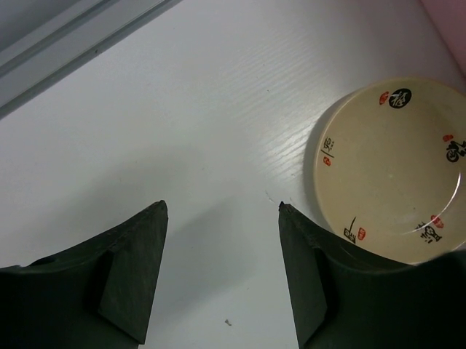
From the fingertips, the distance to the table rail at pixel (65,51) comes to 8 inches.
